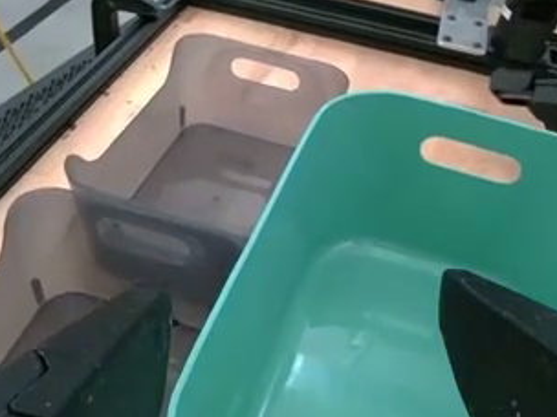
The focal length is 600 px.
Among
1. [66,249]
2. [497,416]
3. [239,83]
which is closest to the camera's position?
[497,416]

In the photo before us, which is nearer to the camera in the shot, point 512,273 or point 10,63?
point 512,273

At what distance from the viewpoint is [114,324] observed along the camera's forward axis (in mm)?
82

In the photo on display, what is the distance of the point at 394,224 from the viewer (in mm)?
408

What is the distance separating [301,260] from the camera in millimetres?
381

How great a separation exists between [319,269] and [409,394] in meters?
0.097

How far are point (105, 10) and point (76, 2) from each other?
1.992 metres

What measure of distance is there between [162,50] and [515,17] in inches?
13.86

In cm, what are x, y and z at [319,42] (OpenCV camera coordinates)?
(4.3, -17.8, 63.1)

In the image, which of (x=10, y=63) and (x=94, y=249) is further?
(x=10, y=63)

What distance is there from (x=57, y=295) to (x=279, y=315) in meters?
0.138

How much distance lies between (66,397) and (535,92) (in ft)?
1.631

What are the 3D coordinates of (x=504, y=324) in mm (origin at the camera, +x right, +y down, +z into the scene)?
(32, 16, 86)

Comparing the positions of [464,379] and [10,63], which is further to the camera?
[10,63]

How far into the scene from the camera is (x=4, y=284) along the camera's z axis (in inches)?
12.57

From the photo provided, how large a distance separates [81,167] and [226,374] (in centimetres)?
17.1

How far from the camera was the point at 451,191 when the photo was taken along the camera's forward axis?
0.382 metres

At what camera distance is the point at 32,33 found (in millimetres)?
2162

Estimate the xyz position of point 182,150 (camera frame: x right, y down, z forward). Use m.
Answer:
(-0.079, -0.047, 0.480)

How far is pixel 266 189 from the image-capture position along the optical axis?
1.512ft

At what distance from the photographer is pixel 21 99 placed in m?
0.936

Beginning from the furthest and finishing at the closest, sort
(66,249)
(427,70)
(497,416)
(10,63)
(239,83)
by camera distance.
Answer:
(10,63), (427,70), (239,83), (66,249), (497,416)

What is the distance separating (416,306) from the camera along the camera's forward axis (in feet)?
1.289
